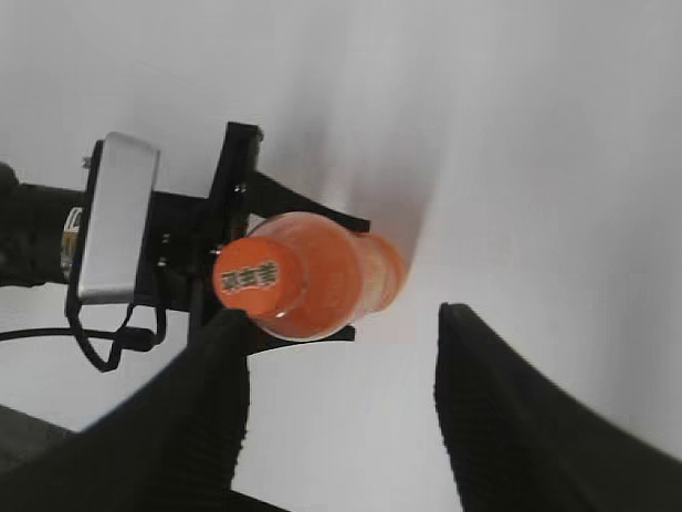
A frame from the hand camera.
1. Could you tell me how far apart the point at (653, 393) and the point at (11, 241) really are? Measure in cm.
About 41.9 cm.
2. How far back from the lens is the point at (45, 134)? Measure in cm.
About 51.6 cm.
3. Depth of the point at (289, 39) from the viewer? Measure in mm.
About 457 mm.
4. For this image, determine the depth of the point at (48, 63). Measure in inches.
About 20.4 in.
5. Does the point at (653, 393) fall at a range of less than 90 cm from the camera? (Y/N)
Y.
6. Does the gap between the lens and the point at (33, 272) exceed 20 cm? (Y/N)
Y.
